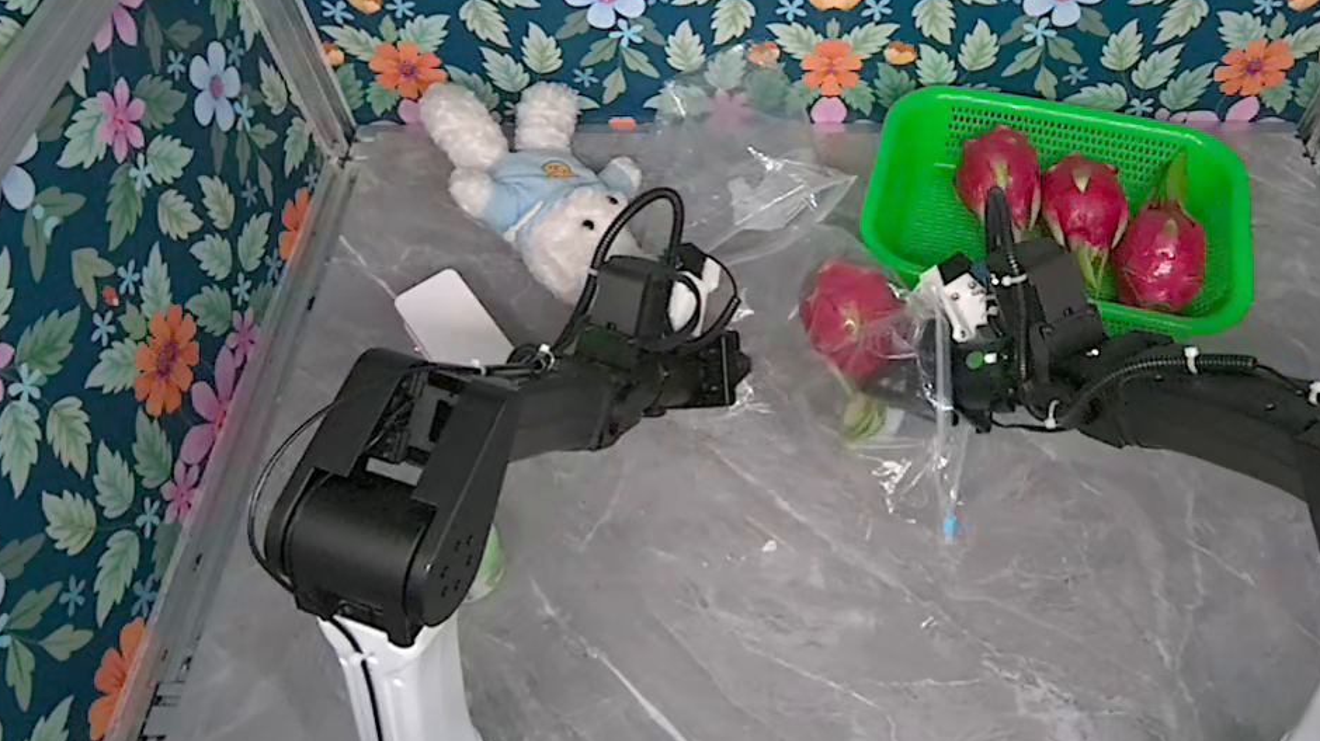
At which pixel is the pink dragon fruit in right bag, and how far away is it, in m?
(1086, 199), 1.045 m
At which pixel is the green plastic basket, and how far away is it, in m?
(914, 209), 1.140 m
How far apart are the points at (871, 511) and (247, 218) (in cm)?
72.1
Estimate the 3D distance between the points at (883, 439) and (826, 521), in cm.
9.3
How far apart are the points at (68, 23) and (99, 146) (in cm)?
13.1
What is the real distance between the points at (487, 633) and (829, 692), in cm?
29.0
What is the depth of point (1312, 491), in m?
0.509
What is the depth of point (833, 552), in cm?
90.3
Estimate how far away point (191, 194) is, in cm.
99.1
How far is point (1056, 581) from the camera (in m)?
0.887
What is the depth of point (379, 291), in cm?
108.4
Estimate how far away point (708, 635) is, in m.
0.860
